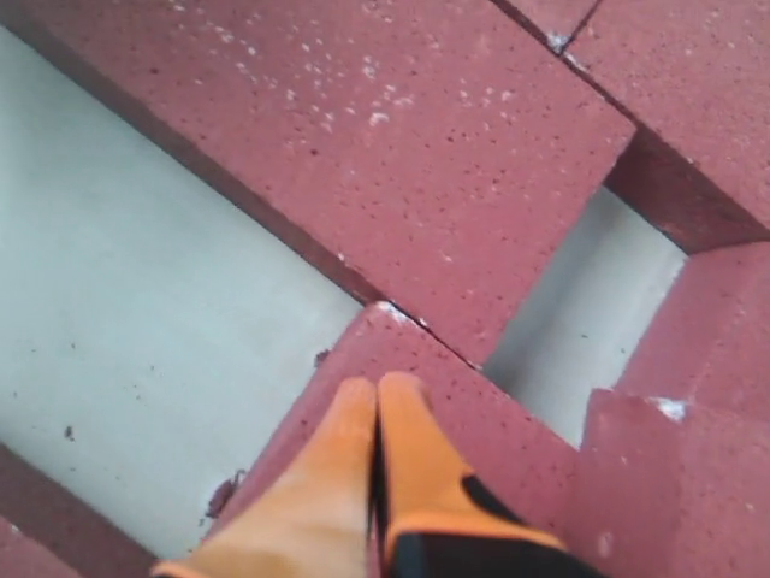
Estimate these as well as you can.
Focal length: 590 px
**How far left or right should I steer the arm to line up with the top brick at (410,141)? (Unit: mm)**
Right 12 mm.

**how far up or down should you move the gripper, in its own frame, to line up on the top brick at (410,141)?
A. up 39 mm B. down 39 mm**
A

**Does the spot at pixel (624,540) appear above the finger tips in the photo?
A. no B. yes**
A

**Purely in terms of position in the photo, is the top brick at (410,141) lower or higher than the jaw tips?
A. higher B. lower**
A

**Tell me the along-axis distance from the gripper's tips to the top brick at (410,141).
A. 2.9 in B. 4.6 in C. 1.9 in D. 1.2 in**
B

